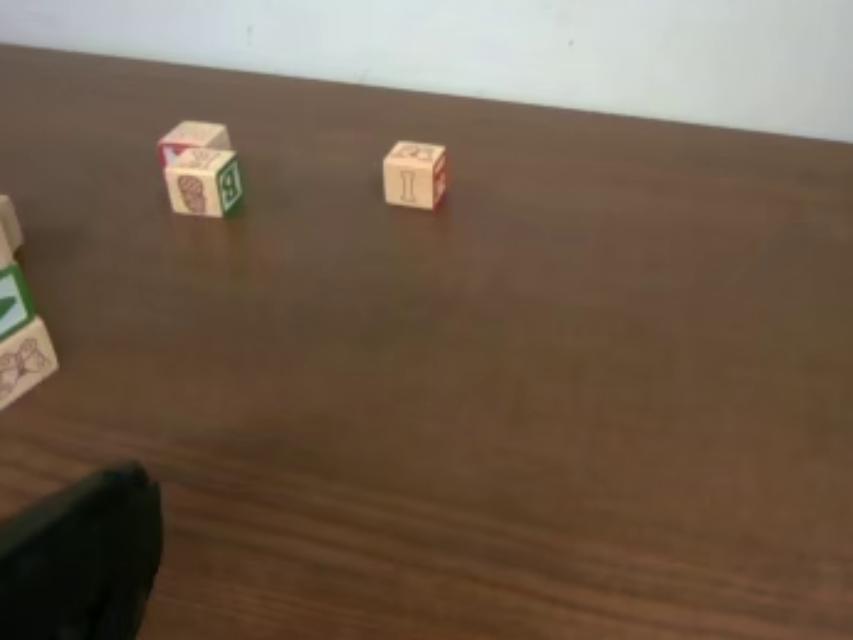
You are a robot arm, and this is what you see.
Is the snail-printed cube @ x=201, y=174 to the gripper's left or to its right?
left
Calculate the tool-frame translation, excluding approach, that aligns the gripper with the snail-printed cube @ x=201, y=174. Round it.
left by 20 cm; down by 10 cm
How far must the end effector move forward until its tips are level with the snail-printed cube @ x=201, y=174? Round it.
approximately 35 cm
